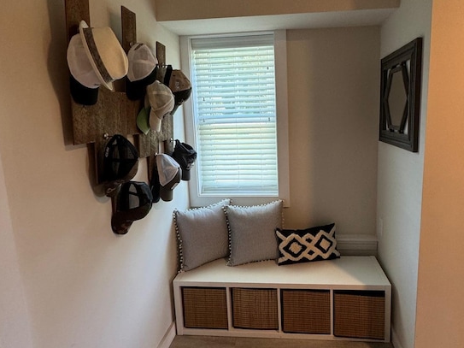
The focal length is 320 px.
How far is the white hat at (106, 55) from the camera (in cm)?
121.7
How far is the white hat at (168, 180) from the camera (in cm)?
192.9
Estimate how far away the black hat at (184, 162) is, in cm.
220.1
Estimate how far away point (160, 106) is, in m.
1.709
